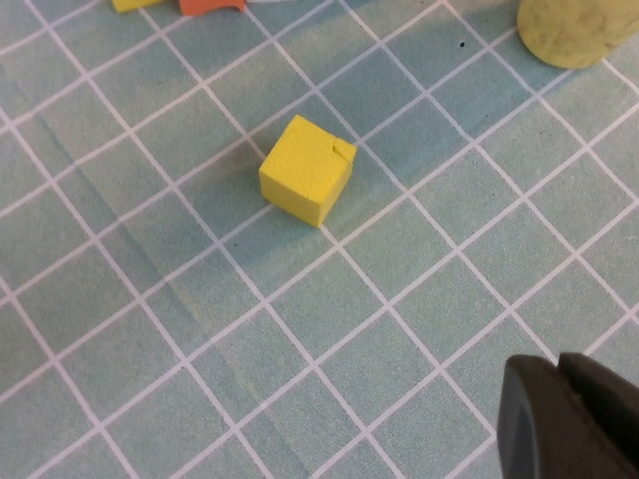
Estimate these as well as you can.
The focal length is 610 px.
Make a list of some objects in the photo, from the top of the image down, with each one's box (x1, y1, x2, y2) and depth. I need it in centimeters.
yellow cylindrical object: [517, 0, 639, 69]; 33.3 cm
yellow block: [259, 116, 356, 227]; 30.0 cm

